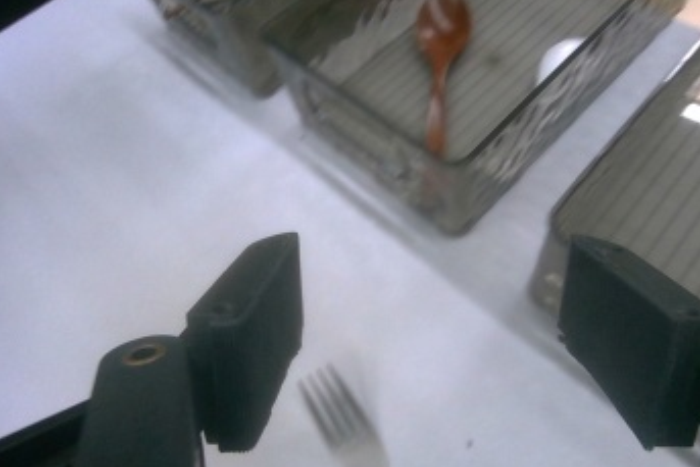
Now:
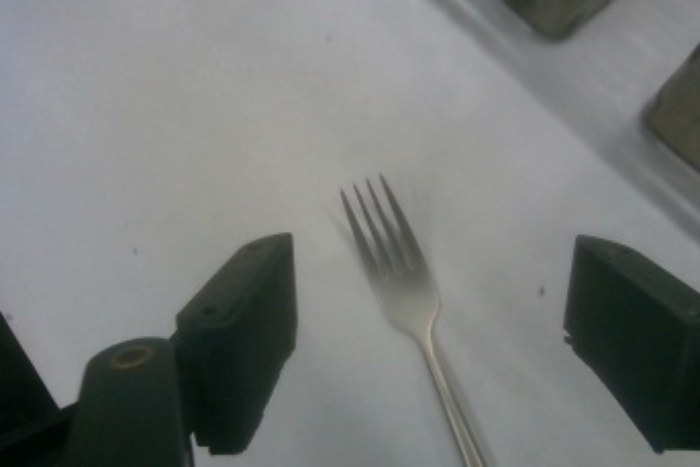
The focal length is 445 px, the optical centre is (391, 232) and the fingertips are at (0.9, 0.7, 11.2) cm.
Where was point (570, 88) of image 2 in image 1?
[473, 271]
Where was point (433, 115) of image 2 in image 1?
[370, 304]
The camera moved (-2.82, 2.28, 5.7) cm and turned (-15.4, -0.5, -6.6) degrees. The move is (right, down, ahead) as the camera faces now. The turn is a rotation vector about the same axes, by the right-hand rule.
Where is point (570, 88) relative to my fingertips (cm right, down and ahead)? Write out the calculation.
Same point in image 1: (473, 271)
Lens distortion: small
Without the rotation = (473, 271) rotated by (15.4, 0.5, 6.6) degrees = (480, 160)
Disparity in x = 480 - 570 = -90 px
Pixels from centre = 480 - 391 = 89 px
Depth = (focal length * move right - pixels from centre * move ahead) / disparity = (445 * (-2.82) - 89 * 5.7) / (-90) = (-1254.9 - 507.3) / (-90) = -1762.2 / (-90) = 19.6 cm
Right of the camera = (x - centre x) * depth / focal length = (570 - 391) * 19.6 / 445 = 7.9 cm
Down from the camera = (y - centre y) * depth / focal length = (88 - 232) * 19.6 / 445 = -6.3 cm
From the fingertips = (right, down, depth) - fingertips = (7.9, -6.3, 19.6) - (0.9, 0.7, 11.2) = (7.0, -7.0, 8.4) cm
Would the fingertips close on that exact spot? no
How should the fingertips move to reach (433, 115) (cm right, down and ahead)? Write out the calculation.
Same point in image 1: (370, 304)
Lens distortion: small
Without the rotation = (370, 304) rotated by (15.4, 0.5, 6.6) degrees = (373, 181)
Disparity in y = 181 - 115 = 66 px
Pixels from centre = 181 - 232 = -51 px
Depth = (focal length * move down - pixels from centre * move ahead) / disparity = (445 * 2.28 - (-51) * 5.7) / 66 = (1014.6 - (-290.7)) / 66 = 1305.3 / 66 = 19.8 cm
Right of the camera = (x - centre x) * depth / focal length = (433 - 391) * 19.8 / 445 = 1.9 cm
Down from the camera = (y - centre y) * depth / focal length = (115 - 232) * 19.8 / 445 = -5.2 cm
From the fingertips = (right, down, depth) - fingertips = (1.9, -5.2, 19.8) - (0.9, 0.7, 11.2) = (1.0, -5.9, 8.6) cm
Would the fingertips close on that exact spot? no
